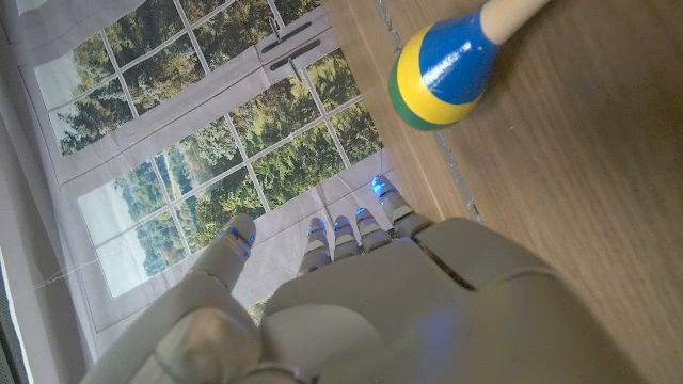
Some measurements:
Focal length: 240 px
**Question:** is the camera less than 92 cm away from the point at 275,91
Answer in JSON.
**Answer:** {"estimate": true}

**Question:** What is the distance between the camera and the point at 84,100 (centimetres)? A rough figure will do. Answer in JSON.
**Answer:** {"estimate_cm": 57}

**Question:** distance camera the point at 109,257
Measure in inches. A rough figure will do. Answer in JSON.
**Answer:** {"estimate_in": 21}

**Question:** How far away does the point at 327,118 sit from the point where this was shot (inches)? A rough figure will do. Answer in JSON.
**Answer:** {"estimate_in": 20}

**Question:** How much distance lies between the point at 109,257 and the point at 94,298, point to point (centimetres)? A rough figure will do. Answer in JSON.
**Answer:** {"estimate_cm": 8}

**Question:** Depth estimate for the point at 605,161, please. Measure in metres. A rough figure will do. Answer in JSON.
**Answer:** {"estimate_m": 0.10}

